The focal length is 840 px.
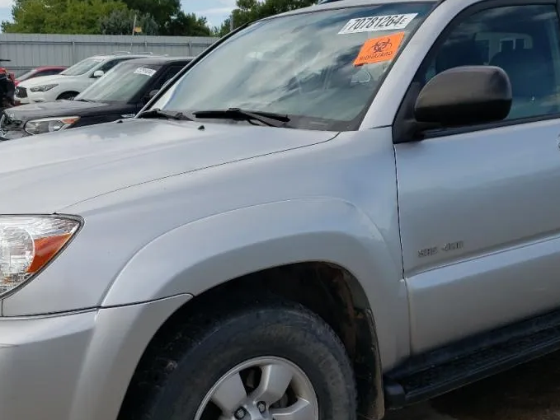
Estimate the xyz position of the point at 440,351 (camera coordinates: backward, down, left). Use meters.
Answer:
(-3.04, 0.52, -0.59)

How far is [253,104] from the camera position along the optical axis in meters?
3.26

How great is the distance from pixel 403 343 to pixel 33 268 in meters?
1.28

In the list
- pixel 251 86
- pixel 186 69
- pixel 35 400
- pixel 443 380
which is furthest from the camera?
pixel 186 69

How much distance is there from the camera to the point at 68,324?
2.15 m

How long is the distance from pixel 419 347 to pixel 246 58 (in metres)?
1.53

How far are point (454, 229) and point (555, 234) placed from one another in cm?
60

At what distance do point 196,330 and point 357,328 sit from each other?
25.8 inches

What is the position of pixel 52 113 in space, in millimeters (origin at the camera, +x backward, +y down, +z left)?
(-8878, -1014, 2378)

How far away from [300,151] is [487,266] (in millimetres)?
865

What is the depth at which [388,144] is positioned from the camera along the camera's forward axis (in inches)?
110

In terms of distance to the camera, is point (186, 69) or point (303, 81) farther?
point (186, 69)

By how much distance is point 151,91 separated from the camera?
30.7 feet

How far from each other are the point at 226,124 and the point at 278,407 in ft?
3.58

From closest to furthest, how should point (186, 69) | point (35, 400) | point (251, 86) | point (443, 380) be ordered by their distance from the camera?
1. point (35, 400)
2. point (443, 380)
3. point (251, 86)
4. point (186, 69)

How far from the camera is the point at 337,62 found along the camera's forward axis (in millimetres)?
3164

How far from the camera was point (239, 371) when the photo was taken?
245 centimetres

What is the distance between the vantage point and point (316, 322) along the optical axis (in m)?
2.56

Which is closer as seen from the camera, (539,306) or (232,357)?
(232,357)

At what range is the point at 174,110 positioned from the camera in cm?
362

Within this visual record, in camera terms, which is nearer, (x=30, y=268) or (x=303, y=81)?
(x=30, y=268)

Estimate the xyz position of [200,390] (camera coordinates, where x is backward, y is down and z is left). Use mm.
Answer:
(-2338, 502, 219)

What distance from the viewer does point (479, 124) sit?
121 inches
